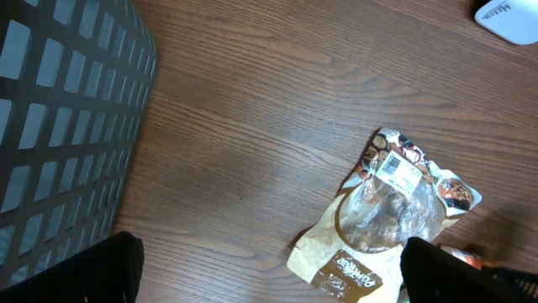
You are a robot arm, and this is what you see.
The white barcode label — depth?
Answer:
Roughly 34.6 centimetres from the viewpoint.
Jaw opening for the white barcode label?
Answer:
My estimate is 4.9 centimetres.
